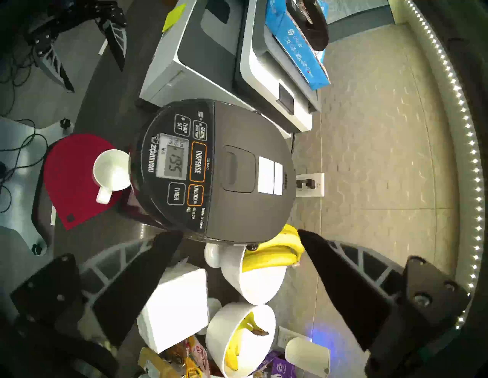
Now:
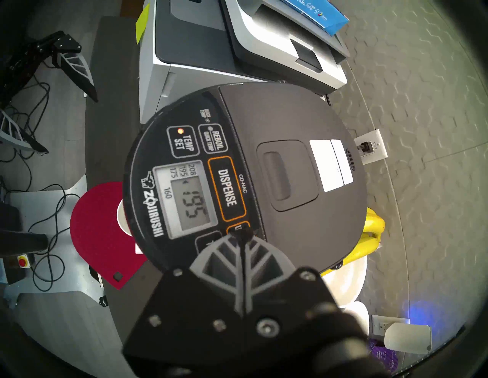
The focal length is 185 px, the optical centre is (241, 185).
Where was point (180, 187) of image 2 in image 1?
[171, 150]
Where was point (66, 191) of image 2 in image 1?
[36, 130]
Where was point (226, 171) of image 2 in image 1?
[200, 152]
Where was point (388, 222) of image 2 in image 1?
[309, 248]
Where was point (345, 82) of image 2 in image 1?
[309, 128]
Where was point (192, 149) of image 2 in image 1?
[186, 132]
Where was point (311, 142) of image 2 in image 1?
[260, 157]
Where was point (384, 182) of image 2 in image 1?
[315, 215]
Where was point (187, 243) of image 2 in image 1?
[164, 183]
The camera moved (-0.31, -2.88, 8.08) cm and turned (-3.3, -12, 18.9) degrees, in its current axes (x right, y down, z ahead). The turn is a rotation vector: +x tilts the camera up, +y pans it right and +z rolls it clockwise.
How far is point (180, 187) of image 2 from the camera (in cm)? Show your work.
Match in image 1: (171, 150)
Lens distortion: small
With the camera's turn undone = (171, 150) rotated by (3.3, 12, -18.9) degrees = (203, 159)
Parallax in y = 159 - 187 = -28 px
Pixels from centre = 159 - 185 = -26 px
Depth = (focal length · move down - pixels from centre · move ahead) / parallax = (185 · (-2.88) - (-26) · 8.08) / (-28) = (-532.8 - (-210.08)) / (-28) = -322.72 / (-28) = 11.5 cm
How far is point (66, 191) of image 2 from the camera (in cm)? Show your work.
Match in image 1: (36, 130)
Lens distortion: too large to triangulate
Estimated depth ≈ 89.9 cm
